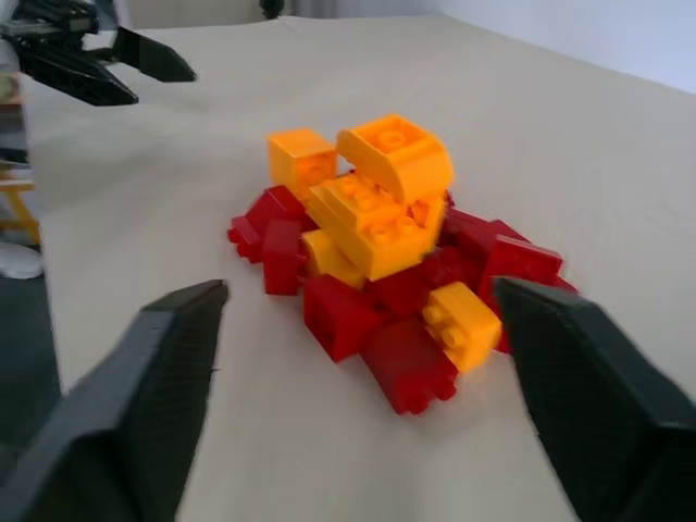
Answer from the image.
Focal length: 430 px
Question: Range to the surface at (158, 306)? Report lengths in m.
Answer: 0.080 meters.

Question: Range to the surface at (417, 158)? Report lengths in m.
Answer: 0.200 meters.

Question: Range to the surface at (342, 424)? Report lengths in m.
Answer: 0.191 meters.

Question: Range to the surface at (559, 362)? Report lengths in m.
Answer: 0.074 meters.

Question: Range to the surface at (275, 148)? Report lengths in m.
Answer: 0.268 meters.

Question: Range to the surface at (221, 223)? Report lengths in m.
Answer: 0.300 meters.

